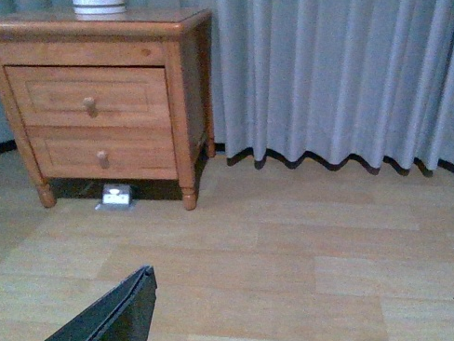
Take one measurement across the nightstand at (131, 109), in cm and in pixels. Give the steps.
Real size ≈ 54.6 cm
Edge pixels: (5, 111), (210, 108)
Size in the image = √((210 − 5)² + (111 − 108)²) = 205 px
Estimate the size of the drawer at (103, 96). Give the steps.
Real size ≈ 37.5 cm
Edge pixels: (14, 95), (167, 98)
Size in the image = √((167 − 14)² + (98 − 95)²) = 153 px
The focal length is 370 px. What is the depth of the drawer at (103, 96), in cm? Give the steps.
Depth = focal length × real size ÷ size in the image = 370 × 37.5 ÷ 153 = 90.7 cm
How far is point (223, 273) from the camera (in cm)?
87.7
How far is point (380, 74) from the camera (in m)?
1.122
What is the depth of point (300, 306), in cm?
79.6
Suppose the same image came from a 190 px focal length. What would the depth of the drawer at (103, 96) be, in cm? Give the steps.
Depth = focal length × real size ÷ size in the image = 190 × 37.5 ÷ 153 = 46.6 cm
